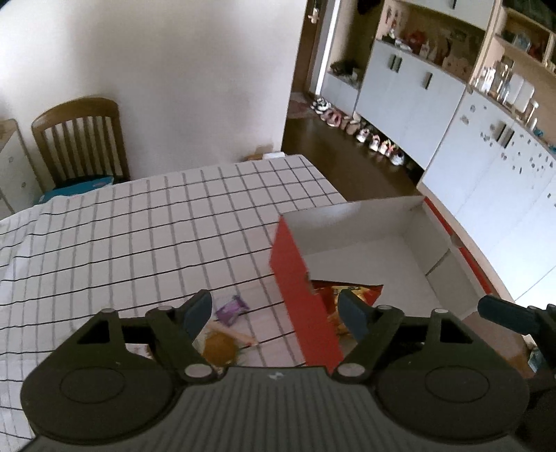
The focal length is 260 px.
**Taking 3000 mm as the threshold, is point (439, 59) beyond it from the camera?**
No.

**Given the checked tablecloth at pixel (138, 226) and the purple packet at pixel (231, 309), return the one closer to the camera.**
The purple packet.

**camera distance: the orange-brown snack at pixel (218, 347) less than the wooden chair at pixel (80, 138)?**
Yes.

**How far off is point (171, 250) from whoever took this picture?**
Roughly 38.7 cm.

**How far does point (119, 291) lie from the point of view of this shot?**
Roughly 32.6 cm.

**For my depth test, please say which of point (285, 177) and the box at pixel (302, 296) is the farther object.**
Point (285, 177).

